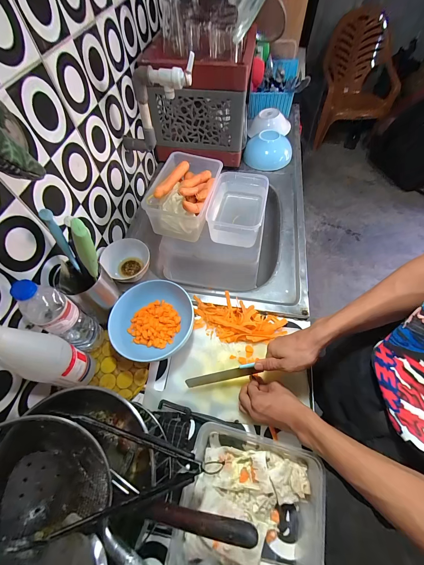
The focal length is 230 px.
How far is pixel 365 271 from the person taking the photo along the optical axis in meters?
1.490

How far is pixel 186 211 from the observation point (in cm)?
54.4

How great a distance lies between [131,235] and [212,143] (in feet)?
1.268

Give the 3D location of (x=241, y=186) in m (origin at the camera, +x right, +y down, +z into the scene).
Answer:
(0.082, -0.269, 0.655)

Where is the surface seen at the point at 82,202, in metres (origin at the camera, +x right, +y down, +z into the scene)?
(-0.266, -0.164, 0.479)

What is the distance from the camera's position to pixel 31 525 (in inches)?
13.25

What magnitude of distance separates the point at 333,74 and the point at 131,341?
269.6 cm

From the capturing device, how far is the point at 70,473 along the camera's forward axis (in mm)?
368

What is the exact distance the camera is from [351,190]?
195.0 cm

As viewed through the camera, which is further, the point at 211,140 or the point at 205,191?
the point at 211,140

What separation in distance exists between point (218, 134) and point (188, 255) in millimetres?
404

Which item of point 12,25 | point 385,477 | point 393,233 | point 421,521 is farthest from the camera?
point 393,233

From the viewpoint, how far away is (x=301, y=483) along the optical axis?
36.7 centimetres

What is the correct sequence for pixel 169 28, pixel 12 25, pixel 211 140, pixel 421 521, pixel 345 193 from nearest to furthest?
pixel 421 521, pixel 12 25, pixel 169 28, pixel 211 140, pixel 345 193

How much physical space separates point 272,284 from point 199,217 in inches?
9.67

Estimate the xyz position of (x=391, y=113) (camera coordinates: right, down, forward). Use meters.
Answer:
(1.475, -1.396, 1.926)

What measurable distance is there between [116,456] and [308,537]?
12.93 inches

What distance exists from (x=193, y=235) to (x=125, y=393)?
1.274ft

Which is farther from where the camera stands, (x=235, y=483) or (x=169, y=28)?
(x=169, y=28)

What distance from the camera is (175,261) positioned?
619mm

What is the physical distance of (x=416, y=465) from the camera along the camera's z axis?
0.907 feet

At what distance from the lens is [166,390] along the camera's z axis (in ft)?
1.551

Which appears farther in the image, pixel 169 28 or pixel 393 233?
pixel 393 233
